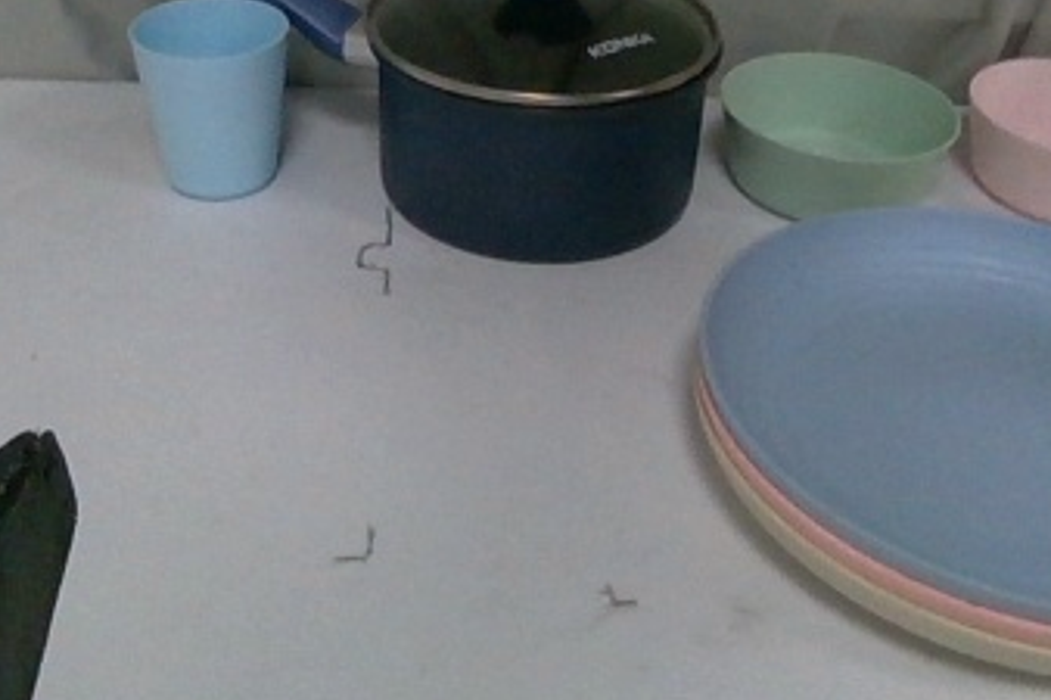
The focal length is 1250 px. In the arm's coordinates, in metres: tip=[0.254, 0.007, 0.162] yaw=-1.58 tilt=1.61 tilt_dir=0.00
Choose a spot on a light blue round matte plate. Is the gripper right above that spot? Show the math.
Light blue round matte plate: pixel (925, 368)
Going straight down, the gripper lands: below the image
Gap right in the image ~ 0.198 m
Gap up in the image ~ 0.331 m
Image right, in the arm's axes = (cos(yaw), sin(yaw)) = (cos(-1.58), sin(-1.58)) = (-0.009, -1.000)
Image up, in the arm's axes = (-sin(yaw), cos(yaw)) = (1.000, -0.009)
Move = gap right * image right + gap up * image up = 0.198 * (-0.009, -1.000) + 0.331 * (1.000, -0.009) = (0.329, -0.201) m
Goal = tip + move = (0.254, 0.007) + (0.329, -0.201) = (0.583, -0.194) m
Length of the move = sqrt(0.329**2 + (-0.201)**2) = 0.386 m
Lined up (within 0.02 m)? 0.386 >= 0.02, so no
